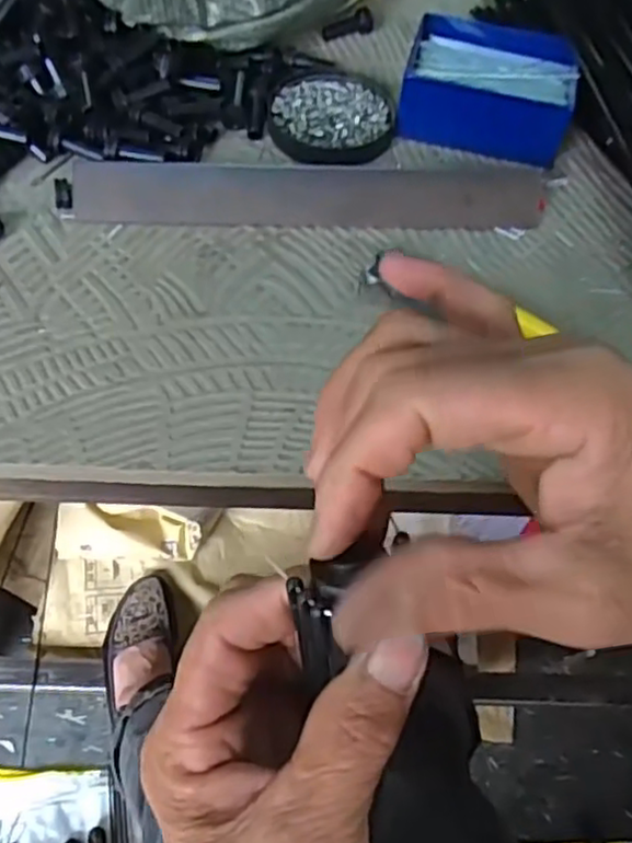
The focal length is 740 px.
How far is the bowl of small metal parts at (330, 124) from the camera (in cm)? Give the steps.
Opposite edges: (266, 120), (394, 120)
True span ≈ 8.7 cm
Span in the image = 394 − 266 = 128 px
Depth = focal length × true span / span in the image = 740 × 8.7 / 128 = 50.3 cm
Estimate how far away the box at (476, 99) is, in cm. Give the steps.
Opposite edges: (403, 75), (574, 110)
True span ≈ 11.9 cm
Span in the image = √((574 − 403)² + (110 − 75)²) = 175 px
Depth = focal length × true span / span in the image = 740 × 11.9 / 175 = 50.3 cm
